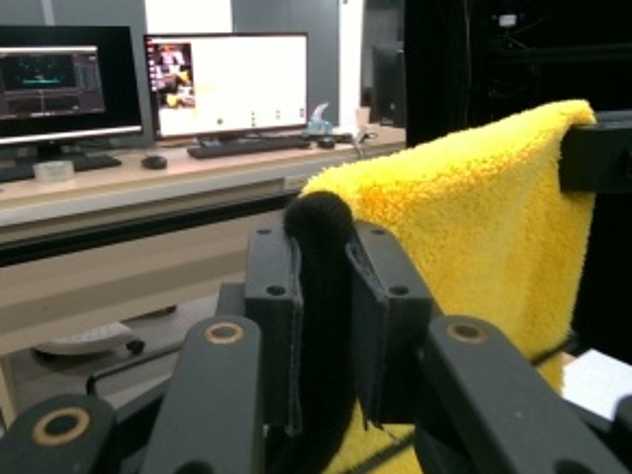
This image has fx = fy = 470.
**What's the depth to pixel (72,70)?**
1.4 m

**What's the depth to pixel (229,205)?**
1.1 m

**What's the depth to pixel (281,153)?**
1.6 m

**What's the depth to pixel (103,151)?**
1.5 m

